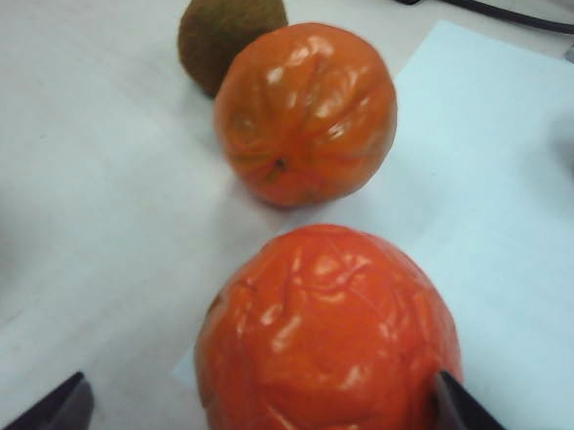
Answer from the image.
1. If a torch held at the camera lights two identical objects, which ends up lit more strongly, the orange-red fruit located at <326, 338> or the kiwi located at <235, 9>?
the orange-red fruit
2. Which horizontal direction in the image must a gripper holding the orange-red fruit located at <326, 338> go to deliver it to the kiwi located at <235, 9>, left or right?
left
3. With zero at the image's left edge, would a horizontal ruler reading at the kiwi located at <235, 9> exceed one at the orange-red fruit located at <326, 338>?
no
